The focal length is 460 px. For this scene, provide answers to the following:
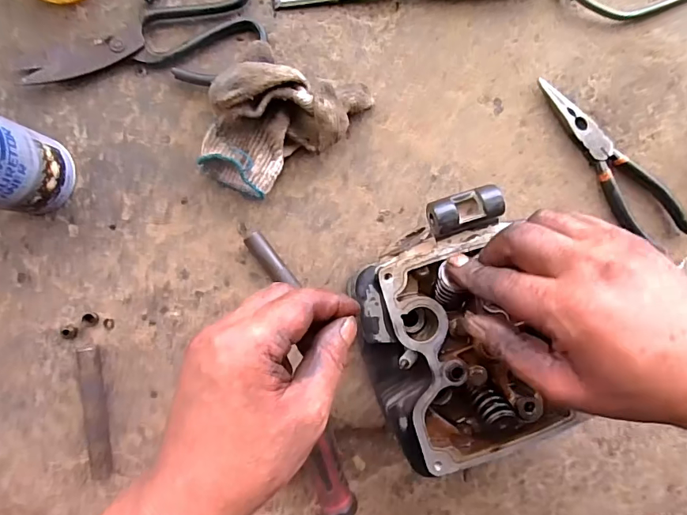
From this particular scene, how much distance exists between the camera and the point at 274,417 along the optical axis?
0.213 meters

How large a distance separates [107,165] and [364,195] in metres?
0.222

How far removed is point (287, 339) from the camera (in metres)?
0.229

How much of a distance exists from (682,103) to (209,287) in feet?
1.521

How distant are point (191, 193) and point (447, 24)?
0.274 meters

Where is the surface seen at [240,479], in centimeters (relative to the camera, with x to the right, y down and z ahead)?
(-4.7, 10.1, 20.7)

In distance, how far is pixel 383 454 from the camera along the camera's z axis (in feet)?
1.357

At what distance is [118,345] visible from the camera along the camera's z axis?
38.7cm

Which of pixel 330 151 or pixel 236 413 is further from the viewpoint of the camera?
pixel 330 151

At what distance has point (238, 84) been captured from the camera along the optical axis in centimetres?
34.2

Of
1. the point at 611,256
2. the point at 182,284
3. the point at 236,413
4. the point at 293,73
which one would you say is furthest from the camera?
the point at 182,284

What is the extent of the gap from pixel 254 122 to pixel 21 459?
34.2 centimetres

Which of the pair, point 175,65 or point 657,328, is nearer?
point 657,328

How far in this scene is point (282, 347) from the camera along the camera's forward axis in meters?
0.226

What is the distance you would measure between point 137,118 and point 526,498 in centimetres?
48.2

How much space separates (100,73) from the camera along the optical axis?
1.258ft

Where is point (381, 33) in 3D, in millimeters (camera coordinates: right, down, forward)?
(34, -201, 409)

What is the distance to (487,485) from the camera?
41.5cm

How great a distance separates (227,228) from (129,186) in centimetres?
9.0

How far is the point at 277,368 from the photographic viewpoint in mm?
223

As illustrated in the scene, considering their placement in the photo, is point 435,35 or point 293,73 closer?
point 293,73

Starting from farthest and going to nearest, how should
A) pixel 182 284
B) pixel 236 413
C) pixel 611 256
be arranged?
pixel 182 284, pixel 611 256, pixel 236 413

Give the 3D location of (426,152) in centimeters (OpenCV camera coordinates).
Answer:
(7.4, -9.4, 40.9)
